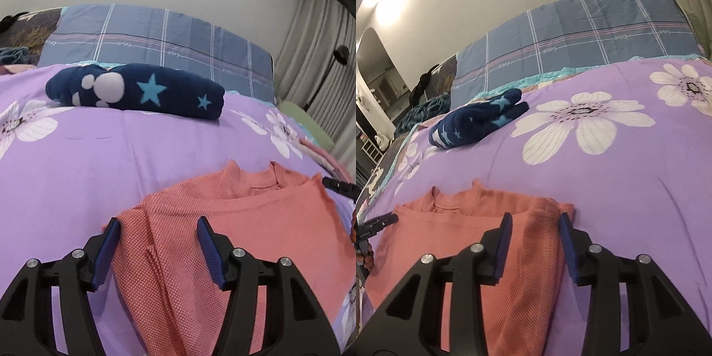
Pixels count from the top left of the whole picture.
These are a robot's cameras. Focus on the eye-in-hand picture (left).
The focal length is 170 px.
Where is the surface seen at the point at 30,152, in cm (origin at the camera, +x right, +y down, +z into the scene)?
(-17.4, -3.1, 14.2)

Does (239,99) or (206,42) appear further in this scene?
(206,42)

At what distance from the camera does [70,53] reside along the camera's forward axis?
46.3 centimetres

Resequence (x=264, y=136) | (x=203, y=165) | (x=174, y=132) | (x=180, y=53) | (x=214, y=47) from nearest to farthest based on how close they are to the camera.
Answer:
(x=203, y=165), (x=174, y=132), (x=264, y=136), (x=180, y=53), (x=214, y=47)

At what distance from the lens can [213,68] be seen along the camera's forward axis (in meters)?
0.81

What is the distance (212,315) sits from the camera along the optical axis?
0.09m

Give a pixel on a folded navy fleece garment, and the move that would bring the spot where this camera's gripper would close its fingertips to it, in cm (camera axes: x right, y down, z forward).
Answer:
(134, 90), offset (-6.0, -18.9, 13.2)

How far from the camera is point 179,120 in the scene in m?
0.27

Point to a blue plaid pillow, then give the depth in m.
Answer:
[162,46], 0.654 m

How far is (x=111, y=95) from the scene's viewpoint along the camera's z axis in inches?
10.39

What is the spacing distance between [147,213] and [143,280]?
50mm

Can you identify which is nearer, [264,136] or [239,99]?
[264,136]

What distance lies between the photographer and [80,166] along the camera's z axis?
15.2cm

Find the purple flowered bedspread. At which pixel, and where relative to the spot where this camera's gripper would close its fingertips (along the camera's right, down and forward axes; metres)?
(65, 175), offset (-0.096, -0.038, 0.010)

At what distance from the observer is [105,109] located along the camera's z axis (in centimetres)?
25.2

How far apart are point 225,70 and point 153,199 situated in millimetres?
1030

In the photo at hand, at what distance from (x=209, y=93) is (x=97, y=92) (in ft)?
0.67

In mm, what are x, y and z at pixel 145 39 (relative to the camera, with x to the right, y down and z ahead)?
(-138, -685, 611)

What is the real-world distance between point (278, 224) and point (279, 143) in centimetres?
24.8

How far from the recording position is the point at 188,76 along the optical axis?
0.27 meters
